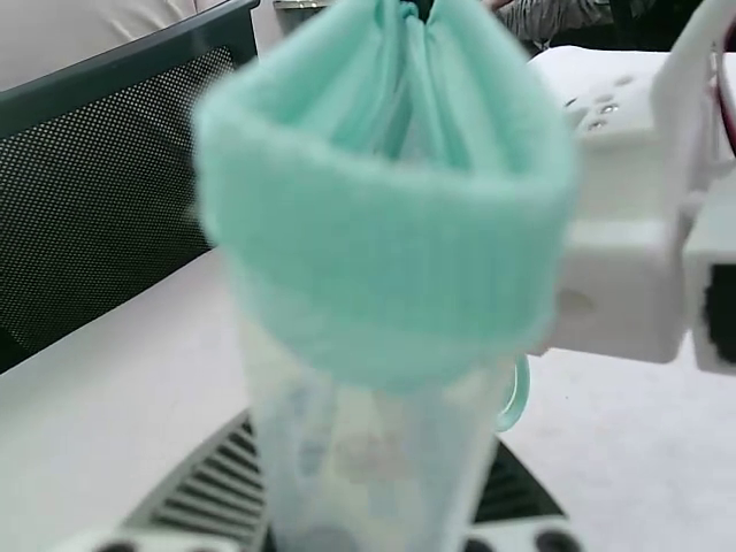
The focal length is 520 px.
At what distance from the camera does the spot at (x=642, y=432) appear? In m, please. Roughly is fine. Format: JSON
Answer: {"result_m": 0.23}
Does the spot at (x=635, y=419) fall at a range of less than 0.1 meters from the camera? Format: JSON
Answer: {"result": false}
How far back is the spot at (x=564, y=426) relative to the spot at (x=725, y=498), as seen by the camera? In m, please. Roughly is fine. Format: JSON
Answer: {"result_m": 0.05}
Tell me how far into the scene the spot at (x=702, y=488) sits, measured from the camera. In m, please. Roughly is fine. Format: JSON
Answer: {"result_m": 0.20}
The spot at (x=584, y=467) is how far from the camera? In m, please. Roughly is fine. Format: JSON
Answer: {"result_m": 0.23}
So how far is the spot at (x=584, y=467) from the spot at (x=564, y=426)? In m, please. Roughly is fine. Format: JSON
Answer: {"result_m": 0.02}
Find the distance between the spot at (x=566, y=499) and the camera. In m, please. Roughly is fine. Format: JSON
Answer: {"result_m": 0.22}
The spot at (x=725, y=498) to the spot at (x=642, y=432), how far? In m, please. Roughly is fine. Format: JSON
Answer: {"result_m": 0.04}
